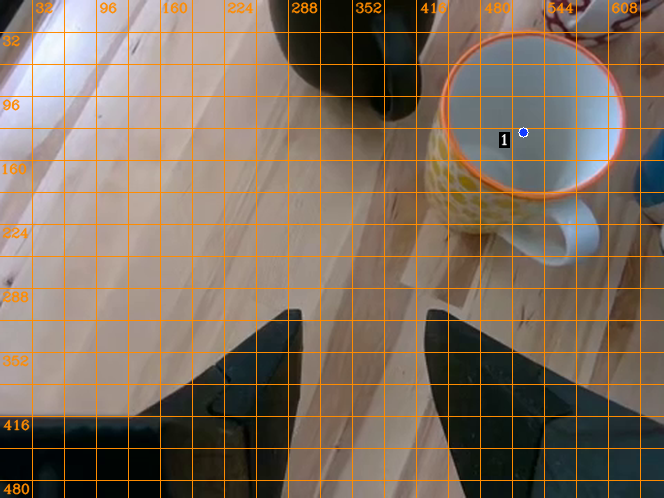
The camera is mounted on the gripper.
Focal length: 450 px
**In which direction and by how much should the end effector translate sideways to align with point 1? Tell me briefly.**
Should be 10.7 centimetres right.

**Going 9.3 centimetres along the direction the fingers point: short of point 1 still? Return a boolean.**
True

